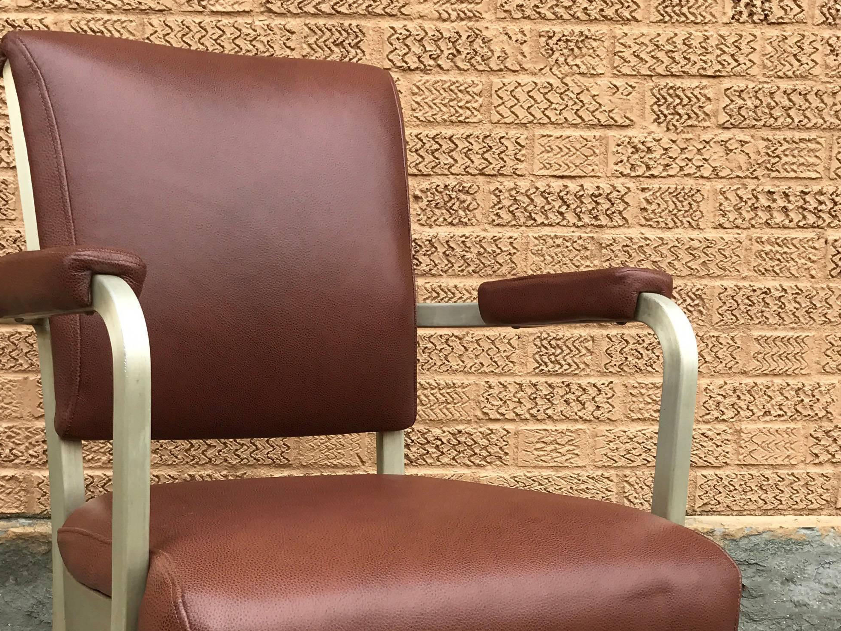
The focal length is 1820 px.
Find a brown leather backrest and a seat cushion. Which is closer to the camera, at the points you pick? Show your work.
Brown leather backrest: at (227, 233), depth ≈ 194.9 cm
Seat cushion: at (396, 584), depth ≈ 152.9 cm
Depths: 152.9 < 194.9
Closer: seat cushion
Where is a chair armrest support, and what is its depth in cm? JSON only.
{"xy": [126, 463], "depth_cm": 153.1}
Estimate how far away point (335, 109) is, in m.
2.039
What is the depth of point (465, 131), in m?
2.590
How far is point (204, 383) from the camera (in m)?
1.953
